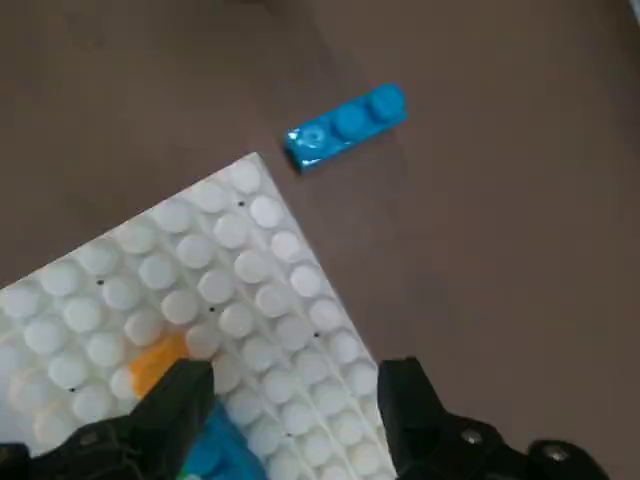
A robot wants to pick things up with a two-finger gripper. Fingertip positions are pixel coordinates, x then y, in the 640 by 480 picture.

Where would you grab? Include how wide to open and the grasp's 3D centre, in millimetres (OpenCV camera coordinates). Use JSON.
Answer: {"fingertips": [[328, 102], [357, 159]], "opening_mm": 51, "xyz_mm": [16, -92, 314]}

